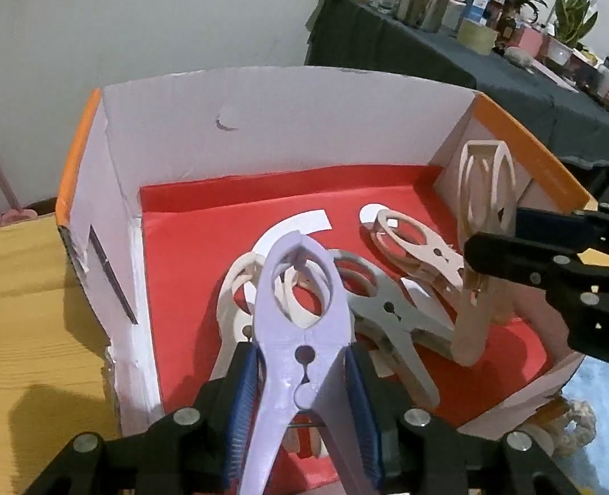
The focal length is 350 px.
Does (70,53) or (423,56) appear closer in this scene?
(423,56)

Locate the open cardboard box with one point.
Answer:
(113, 211)

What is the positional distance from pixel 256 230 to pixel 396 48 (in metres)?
0.66

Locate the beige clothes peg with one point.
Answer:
(470, 326)

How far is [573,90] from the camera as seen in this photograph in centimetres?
71.4

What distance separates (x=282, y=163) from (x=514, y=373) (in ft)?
0.73

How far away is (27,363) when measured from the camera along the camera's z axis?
0.16 meters

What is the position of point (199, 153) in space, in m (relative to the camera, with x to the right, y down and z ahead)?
(-0.069, -0.062, 0.216)

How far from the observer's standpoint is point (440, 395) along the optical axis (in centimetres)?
18.5

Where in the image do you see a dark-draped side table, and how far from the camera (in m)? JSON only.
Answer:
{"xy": [469, 59], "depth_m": 0.581}

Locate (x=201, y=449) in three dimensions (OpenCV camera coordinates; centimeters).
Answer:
(-2.4, 4.7, 6.9)

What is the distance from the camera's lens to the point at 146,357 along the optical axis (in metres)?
0.18

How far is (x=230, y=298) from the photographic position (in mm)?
184

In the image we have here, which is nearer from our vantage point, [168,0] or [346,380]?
[346,380]

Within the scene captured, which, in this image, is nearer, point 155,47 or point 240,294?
point 240,294

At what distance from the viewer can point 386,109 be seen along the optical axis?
23.8 centimetres

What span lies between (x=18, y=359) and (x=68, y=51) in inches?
41.19

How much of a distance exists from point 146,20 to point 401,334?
3.464ft

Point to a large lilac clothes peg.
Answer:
(300, 324)

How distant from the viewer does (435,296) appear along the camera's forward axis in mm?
225

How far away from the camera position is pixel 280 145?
9.23 inches
